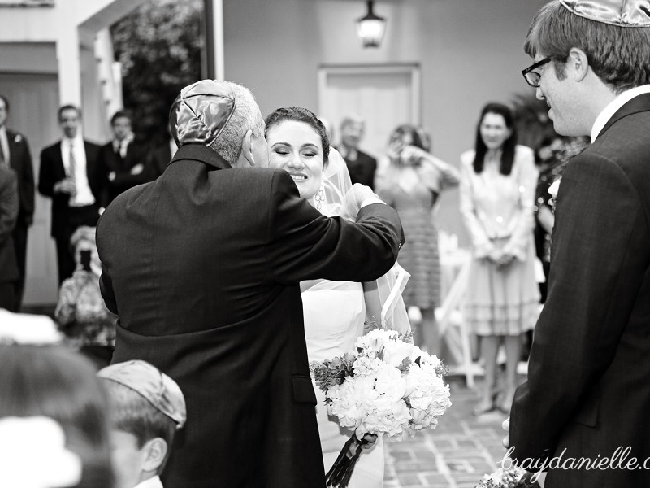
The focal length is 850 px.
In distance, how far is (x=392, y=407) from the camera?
2.93 meters

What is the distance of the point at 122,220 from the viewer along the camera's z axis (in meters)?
2.41

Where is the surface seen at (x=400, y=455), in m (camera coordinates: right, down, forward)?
(0.53, 1.49, 5.99)

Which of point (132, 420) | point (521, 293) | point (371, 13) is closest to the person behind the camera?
point (132, 420)

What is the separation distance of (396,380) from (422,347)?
531 centimetres

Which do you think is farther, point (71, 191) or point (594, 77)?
point (71, 191)

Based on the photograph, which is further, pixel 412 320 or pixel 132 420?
pixel 412 320

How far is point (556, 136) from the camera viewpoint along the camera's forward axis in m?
10.7

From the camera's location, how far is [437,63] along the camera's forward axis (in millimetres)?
13053

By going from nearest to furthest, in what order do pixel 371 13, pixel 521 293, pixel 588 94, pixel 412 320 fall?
pixel 588 94
pixel 521 293
pixel 412 320
pixel 371 13

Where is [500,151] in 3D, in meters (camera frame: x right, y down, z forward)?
(1.45, -0.76, 7.04)

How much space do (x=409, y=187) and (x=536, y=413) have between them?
5.81 m

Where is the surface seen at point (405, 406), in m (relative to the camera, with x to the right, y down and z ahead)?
(0.28, 0.57, 2.97)

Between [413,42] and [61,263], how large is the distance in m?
6.47

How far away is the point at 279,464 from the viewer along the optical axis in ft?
7.81

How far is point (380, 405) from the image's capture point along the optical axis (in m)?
2.90

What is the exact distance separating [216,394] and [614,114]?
49.9 inches

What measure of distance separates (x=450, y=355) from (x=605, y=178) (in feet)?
22.3

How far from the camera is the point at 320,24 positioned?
12922 mm

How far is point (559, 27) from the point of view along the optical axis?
2.17 metres

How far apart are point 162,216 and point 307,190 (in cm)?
108

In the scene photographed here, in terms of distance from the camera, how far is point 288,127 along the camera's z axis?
11.0 feet

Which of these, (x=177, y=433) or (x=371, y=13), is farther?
(x=371, y=13)
